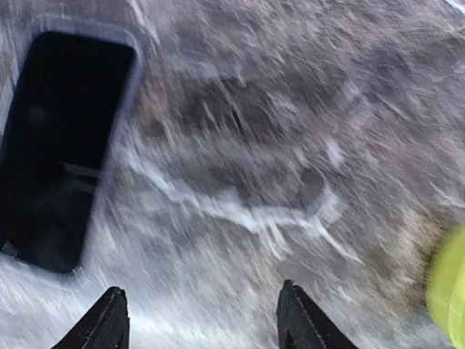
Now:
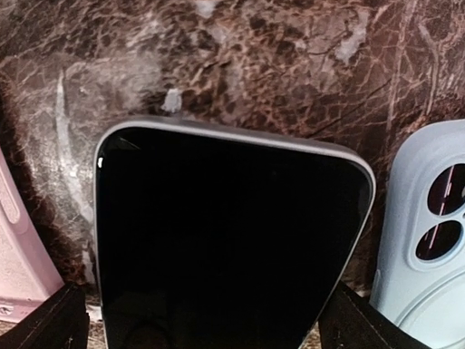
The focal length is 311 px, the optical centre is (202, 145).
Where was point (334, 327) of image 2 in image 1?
on the gripper
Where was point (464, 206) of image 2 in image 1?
out of view
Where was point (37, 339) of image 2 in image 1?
on the gripper
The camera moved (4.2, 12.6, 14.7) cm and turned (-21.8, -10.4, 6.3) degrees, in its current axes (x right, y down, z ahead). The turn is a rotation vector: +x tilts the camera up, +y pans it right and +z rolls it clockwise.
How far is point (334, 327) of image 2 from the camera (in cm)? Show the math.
In image 1: it moves with the camera, so can't triangulate
Depth ≈ 8.3 cm
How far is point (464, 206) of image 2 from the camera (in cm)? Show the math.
In image 1: out of view, so can't triangulate
Depth ≈ 6.4 cm
